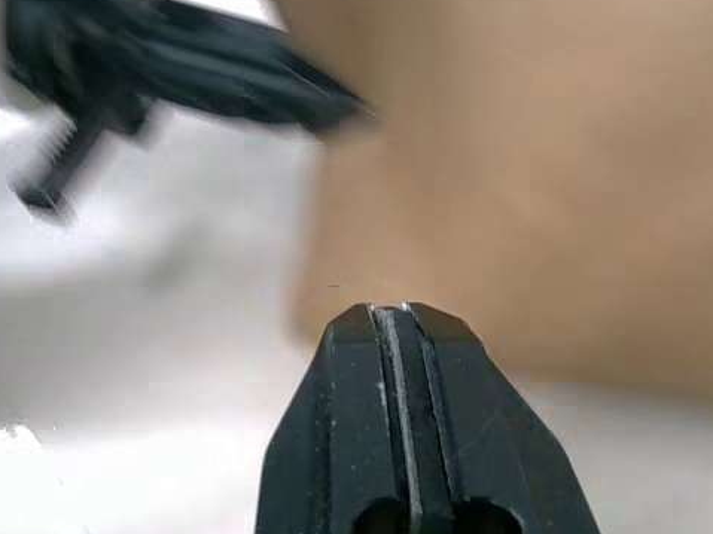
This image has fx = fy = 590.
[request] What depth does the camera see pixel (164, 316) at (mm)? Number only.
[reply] 220
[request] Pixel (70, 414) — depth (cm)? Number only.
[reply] 19.9
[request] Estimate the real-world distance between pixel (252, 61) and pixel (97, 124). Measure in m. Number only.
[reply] 0.056
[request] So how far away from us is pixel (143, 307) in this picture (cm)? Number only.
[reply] 22.4
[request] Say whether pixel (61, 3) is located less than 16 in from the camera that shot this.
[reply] Yes
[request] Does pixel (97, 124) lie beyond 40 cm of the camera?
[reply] No
